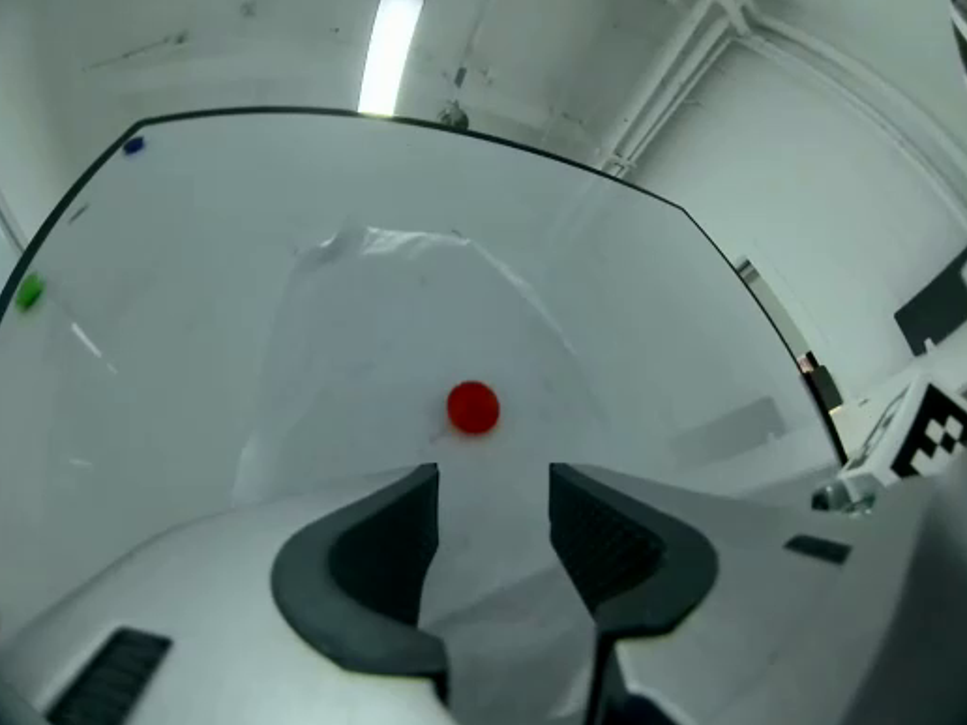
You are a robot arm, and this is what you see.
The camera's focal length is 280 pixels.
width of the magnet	2.9 cm
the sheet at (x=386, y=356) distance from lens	15.1 cm
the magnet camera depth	14.8 cm
